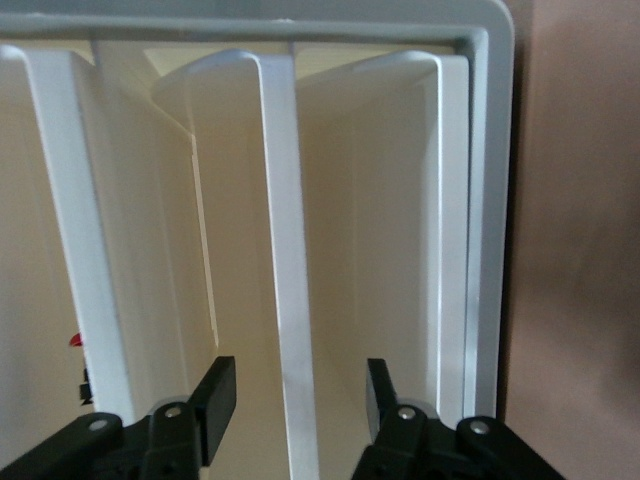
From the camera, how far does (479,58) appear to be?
0.456ft

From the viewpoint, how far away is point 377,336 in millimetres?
267

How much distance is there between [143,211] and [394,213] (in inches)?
4.92

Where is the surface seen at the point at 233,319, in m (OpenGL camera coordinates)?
(-0.111, -0.093, -0.479)

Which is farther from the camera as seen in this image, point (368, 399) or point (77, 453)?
point (368, 399)

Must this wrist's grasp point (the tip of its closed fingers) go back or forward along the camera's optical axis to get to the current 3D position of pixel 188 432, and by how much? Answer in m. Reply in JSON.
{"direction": "back", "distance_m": 0.062}

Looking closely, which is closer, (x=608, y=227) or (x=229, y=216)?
(x=608, y=227)

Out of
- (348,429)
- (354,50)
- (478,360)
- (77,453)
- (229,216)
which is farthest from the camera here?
(229,216)

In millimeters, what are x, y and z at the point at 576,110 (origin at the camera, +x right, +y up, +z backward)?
(82, 43, -124)

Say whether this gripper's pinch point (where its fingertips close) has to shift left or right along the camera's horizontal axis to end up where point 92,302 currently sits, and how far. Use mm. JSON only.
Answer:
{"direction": "left", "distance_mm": 63}

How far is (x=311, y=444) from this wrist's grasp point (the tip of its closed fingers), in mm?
21

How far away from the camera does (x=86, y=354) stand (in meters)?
0.13

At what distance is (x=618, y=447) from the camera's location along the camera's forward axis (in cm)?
11.8

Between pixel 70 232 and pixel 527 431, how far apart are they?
0.18 m

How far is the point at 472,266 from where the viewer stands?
15.6 centimetres

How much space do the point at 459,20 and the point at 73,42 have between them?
0.414 ft

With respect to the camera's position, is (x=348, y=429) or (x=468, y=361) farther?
(x=348, y=429)

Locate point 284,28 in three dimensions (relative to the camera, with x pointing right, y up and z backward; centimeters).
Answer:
(-1.2, 6.9, -12.3)

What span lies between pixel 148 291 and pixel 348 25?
13.2 cm

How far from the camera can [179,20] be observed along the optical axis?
0.12 metres

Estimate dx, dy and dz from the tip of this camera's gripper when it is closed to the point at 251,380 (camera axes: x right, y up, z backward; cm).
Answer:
(-6.5, -8.1, -24.1)

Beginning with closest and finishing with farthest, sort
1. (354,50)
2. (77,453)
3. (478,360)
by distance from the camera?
(77,453), (354,50), (478,360)

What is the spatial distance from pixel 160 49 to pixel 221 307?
0.37 m

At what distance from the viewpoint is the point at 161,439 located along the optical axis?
9.8 centimetres

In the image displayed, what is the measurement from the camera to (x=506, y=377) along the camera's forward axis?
167mm

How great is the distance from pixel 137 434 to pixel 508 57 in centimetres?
17.5

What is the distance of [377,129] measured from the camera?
224 millimetres
